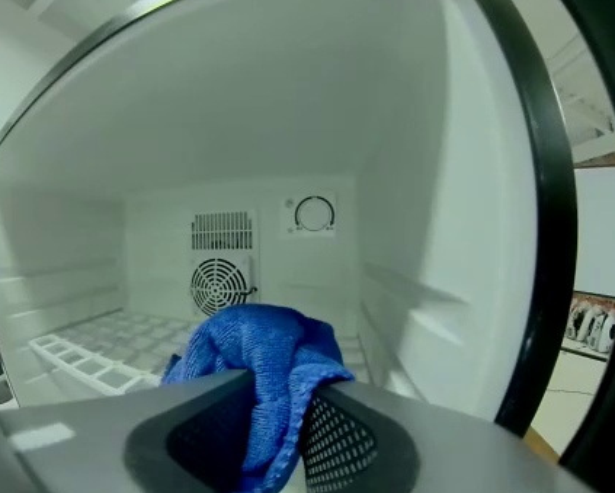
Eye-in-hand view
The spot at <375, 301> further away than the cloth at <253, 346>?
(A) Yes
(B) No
(A) Yes
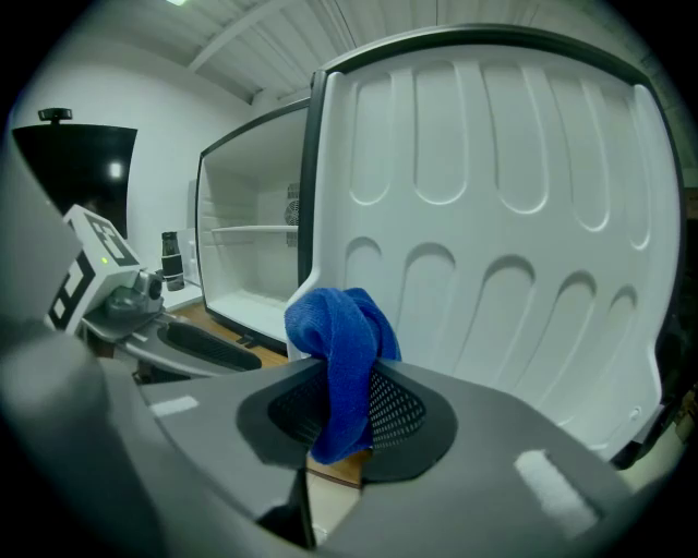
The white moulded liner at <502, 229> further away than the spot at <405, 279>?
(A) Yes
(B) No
(B) No
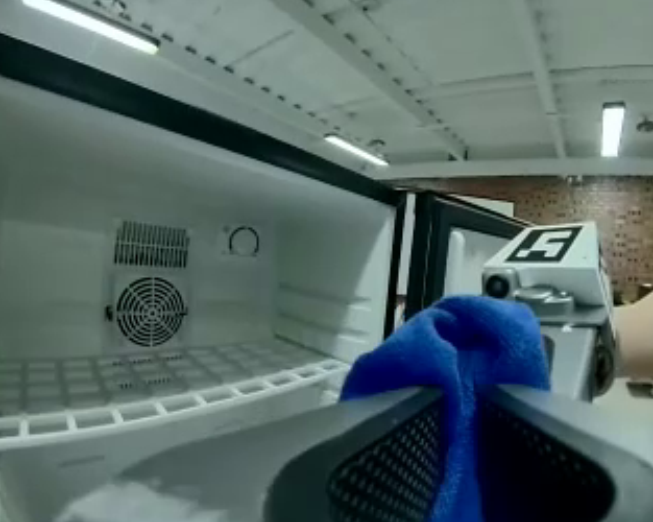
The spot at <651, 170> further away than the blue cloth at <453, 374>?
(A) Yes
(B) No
(A) Yes
